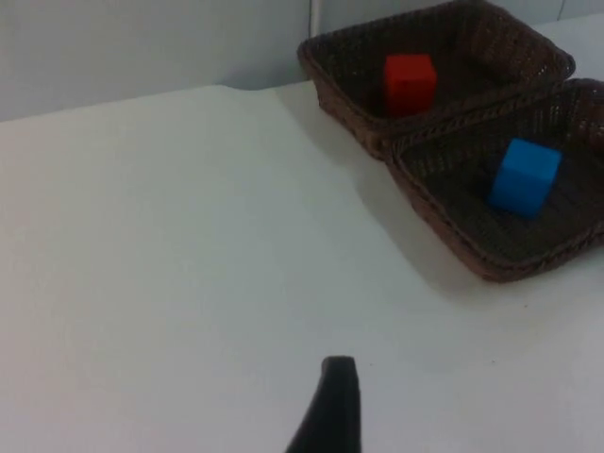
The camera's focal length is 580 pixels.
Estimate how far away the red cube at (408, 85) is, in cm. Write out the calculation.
Real size ≈ 5.6 cm
Opposite edges: (385, 86), (435, 84)
Size in the image = √((435 - 385)² + (86 - 84)²) = 50 px
Distance from the camera = focal length × real size / size in the image = 580 × 5.6 / 50 = 65.0 cm
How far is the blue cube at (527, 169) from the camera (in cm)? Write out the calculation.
Real size ≈ 7.0 cm
Opposite edges: (513, 212), (536, 145)
Size in the image = √((536 - 513)² + (212 - 145)²) = 71 px
Distance from the camera = focal length × real size / size in the image = 580 × 7.0 / 71 = 57.2 cm
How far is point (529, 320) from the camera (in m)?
0.53
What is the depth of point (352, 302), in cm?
53.4
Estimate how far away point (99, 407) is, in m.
0.46
